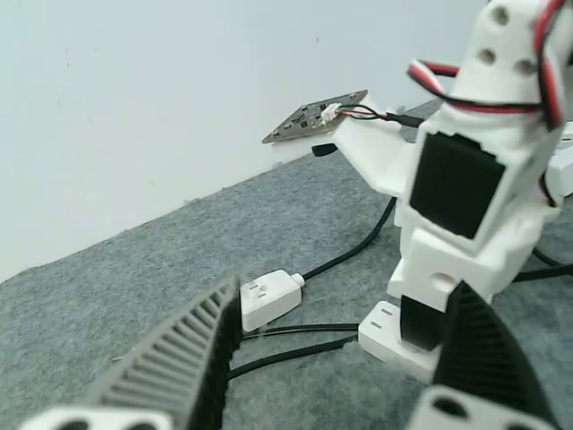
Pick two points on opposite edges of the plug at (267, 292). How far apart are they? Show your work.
Real span ≈ 3.5 cm
Endpoints: (259, 276), (279, 316)
Span in pixels = √((279 − 259)² + (316 − 276)²) = 45 px
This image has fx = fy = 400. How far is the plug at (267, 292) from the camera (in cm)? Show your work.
Distance from the camera = focal length × real span ÷ span in pixels = 400 × 3.5 ÷ 45 = 31.1 cm
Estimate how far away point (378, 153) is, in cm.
17.2
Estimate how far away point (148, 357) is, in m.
0.085
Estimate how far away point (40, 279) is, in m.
0.436
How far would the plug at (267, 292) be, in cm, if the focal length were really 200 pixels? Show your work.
Distance from the camera = focal length × real span ÷ span in pixels = 200 × 3.5 ÷ 45 = 15.6 cm
